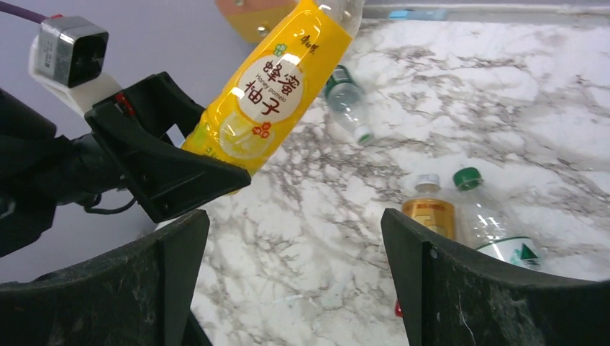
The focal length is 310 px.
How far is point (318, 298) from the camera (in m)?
0.470
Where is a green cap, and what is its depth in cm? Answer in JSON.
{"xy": [467, 178], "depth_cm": 37.9}
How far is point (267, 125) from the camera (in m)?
0.240
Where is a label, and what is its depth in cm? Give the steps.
Pixel: (250, 118)
Opposite edges: (218, 159), (329, 18)
Apparent size = sqrt((329 - 218)**2 + (159 - 18)**2) = 179 px
Physical size ~ 13.4 cm
Depth = focal length * physical size / apparent size = 310 * 13.4 / 179 = 23.2 cm
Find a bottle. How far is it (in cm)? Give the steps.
Pixel: (344, 95)
Opposite edges: (330, 111), (364, 100)
Apparent size = sqrt((364 - 330)**2 + (111 - 100)**2) = 36 px
Physical size ~ 6.7 cm
Depth = focal length * physical size / apparent size = 310 * 6.7 / 36 = 57.7 cm
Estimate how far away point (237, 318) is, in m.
0.537
